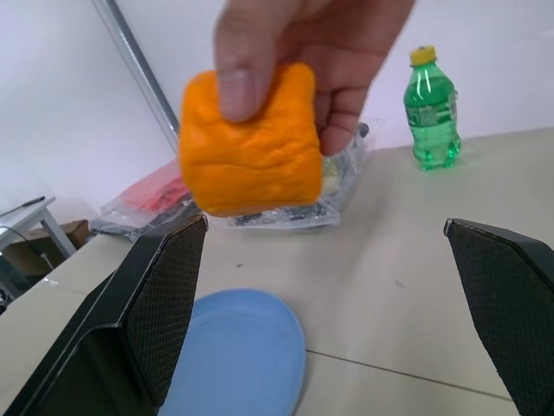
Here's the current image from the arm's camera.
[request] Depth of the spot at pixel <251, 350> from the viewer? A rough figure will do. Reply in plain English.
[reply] From where the picture was taken, the spot at pixel <251, 350> is about 33 cm away.
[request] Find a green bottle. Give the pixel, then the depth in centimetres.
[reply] <431, 109>, 47 cm
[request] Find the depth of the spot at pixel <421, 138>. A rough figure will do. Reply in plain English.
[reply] The spot at pixel <421, 138> lies at roughly 49 cm from the camera.
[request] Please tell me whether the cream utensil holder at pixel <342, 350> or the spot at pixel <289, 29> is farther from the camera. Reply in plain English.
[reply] I can't spot any cream utensil holder.
